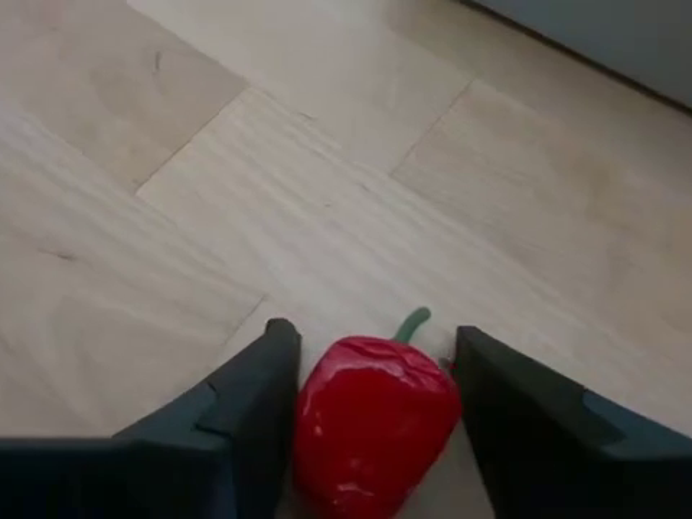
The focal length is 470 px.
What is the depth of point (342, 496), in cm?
7.9
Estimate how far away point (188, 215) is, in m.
0.114
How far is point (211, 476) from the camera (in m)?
0.049
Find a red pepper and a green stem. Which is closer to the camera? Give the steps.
Red pepper: at (378, 404), depth ≈ 8.0 cm
Green stem: at (418, 316), depth ≈ 10.9 cm
Comparison: 8.0 < 10.9
Answer: red pepper
